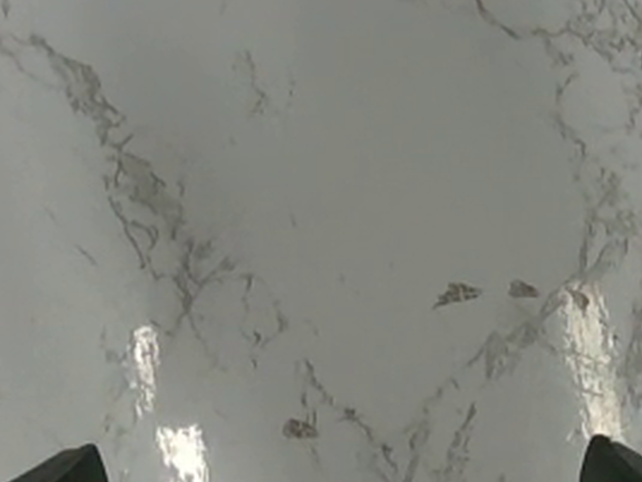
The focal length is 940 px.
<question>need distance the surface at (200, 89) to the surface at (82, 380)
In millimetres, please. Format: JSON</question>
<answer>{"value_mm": 91}</answer>
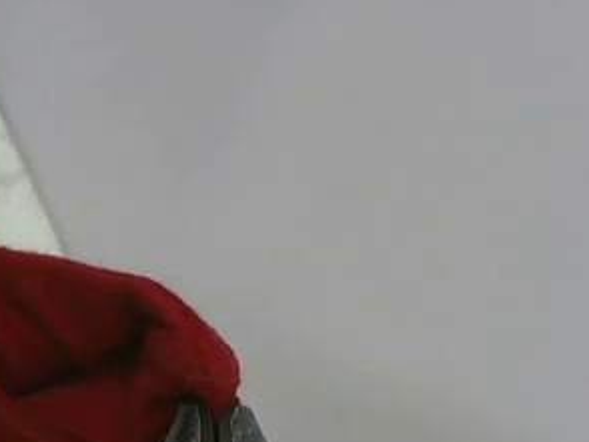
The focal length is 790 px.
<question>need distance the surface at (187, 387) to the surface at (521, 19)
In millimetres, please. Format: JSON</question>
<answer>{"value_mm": 365}</answer>
